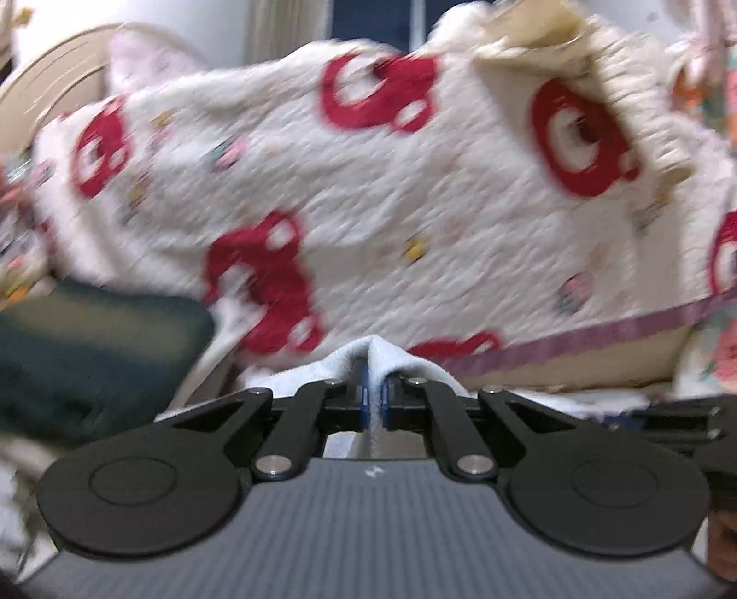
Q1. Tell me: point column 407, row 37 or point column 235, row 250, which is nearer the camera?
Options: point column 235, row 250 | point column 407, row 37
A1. point column 235, row 250

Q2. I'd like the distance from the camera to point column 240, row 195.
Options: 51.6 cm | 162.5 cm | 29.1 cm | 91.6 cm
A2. 51.6 cm

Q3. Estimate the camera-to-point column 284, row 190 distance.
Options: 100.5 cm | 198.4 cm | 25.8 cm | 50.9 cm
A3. 50.9 cm

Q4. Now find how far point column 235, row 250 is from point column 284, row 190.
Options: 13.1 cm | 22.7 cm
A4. 13.1 cm

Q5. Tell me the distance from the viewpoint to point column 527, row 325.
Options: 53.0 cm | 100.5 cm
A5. 53.0 cm

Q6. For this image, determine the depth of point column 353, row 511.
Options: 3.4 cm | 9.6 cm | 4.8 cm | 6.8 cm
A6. 4.8 cm

